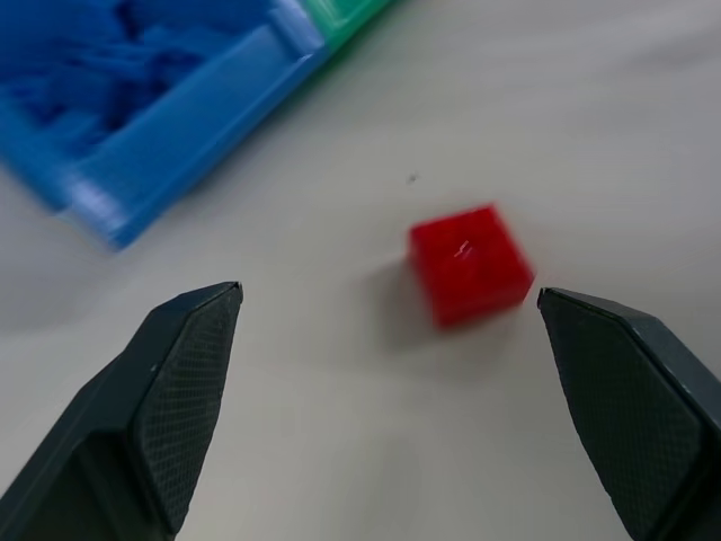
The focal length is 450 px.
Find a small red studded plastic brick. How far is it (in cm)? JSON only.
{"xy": [469, 264], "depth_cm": 14.5}
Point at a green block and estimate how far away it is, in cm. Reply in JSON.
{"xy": [339, 19], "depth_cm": 19.9}
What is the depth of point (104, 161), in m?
0.151
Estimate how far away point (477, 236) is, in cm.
14.9
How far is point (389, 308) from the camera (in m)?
0.154
